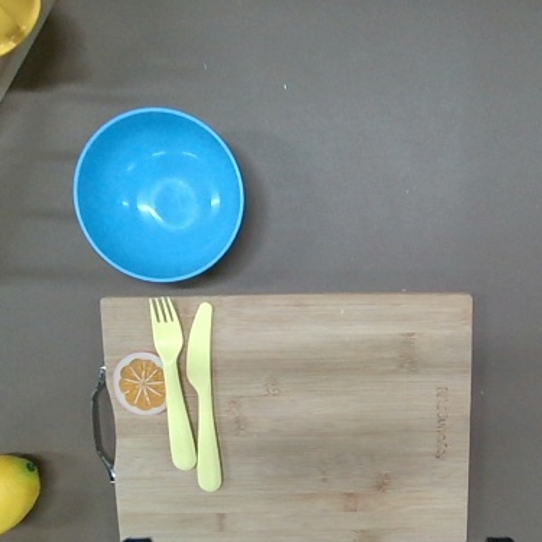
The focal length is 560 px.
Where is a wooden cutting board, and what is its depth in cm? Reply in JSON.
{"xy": [343, 389], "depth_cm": 50.5}
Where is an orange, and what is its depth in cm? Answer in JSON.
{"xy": [138, 375], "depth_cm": 49.6}
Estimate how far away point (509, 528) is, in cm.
53.7
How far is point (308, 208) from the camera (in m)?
0.492
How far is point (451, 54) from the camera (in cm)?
47.4
